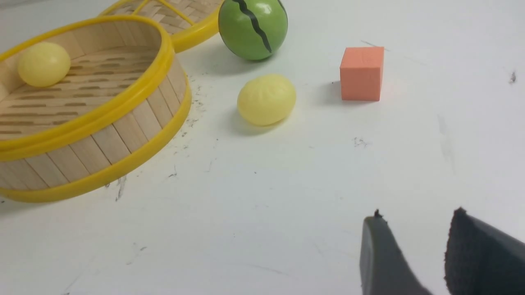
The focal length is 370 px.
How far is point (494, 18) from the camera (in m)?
0.370
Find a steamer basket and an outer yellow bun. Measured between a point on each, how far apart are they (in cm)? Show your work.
Steamer basket: at (86, 126), depth ≈ 29.0 cm
Outer yellow bun: at (267, 95), depth ≈ 31.0 cm
Difference across the image ≈ 14.2 cm
Depth difference = 31.0 - 29.0 = 2.0 cm
Total distance = √(difference across the image² + depth difference²) = √(14.2² + 2.0²) = 14.3 cm
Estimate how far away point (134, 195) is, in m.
0.311
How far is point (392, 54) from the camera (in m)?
0.366
